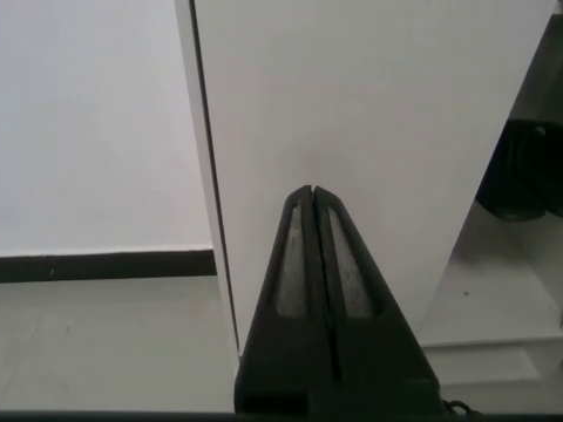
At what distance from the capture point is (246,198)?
34.7 centimetres

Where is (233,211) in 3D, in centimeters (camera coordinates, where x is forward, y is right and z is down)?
(35.4, -4.4, 0.0)

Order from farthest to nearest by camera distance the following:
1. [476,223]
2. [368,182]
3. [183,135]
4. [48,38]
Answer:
[476,223] → [183,135] → [48,38] → [368,182]

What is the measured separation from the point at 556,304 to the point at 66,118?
836 millimetres

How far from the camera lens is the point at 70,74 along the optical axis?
570mm

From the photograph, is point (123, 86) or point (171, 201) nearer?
point (123, 86)

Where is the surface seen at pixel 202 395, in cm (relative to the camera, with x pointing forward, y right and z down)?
(65.6, -13.6, 31.6)

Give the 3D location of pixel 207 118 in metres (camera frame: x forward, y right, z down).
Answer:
(0.296, -0.057, -0.070)

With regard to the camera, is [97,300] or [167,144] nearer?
[167,144]

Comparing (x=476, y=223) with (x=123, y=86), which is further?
(x=476, y=223)

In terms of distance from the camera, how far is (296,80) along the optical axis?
11.18 inches

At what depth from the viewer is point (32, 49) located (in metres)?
0.547

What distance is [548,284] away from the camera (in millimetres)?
631

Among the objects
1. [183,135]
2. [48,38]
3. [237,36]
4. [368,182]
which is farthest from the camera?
[183,135]

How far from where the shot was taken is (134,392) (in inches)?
25.96

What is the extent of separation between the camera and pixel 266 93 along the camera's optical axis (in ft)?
0.943

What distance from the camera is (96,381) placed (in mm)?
674

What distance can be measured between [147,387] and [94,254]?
0.296 m

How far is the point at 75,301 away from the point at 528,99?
930mm

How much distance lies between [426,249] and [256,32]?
0.931ft

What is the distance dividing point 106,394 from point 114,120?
18.23 inches

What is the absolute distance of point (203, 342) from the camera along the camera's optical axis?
2.404 ft

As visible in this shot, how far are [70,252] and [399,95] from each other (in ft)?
2.437
